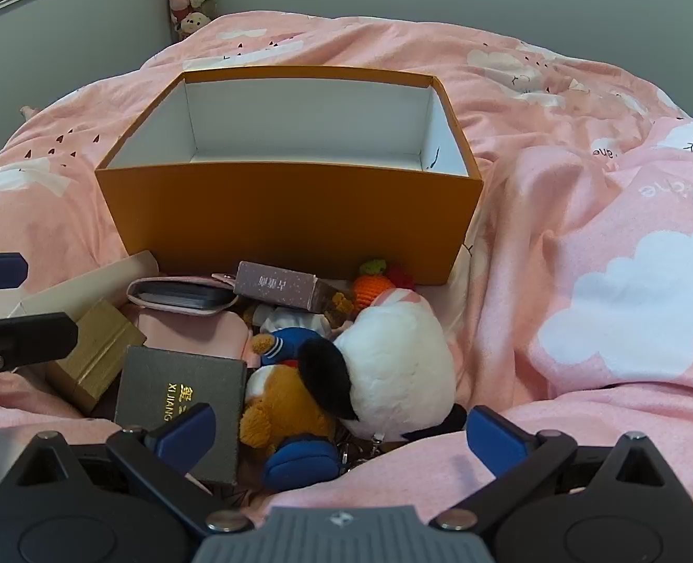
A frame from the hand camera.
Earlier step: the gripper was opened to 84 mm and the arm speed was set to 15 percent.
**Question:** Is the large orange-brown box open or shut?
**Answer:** The large orange-brown box is open.

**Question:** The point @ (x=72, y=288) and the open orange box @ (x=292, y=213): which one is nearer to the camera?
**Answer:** The point @ (x=72, y=288).

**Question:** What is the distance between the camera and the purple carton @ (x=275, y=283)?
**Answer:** 0.26 m.

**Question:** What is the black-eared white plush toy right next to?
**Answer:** It is next to a brown plush toy dressed in blue.

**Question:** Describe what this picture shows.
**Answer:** A gripper with blue pads faces a bed with pink cloud-patterned bedding, where plush toys, small boxes and pouches lie in front of a larger box.

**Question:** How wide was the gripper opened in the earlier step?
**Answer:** The gripper was opened to 84 mm.

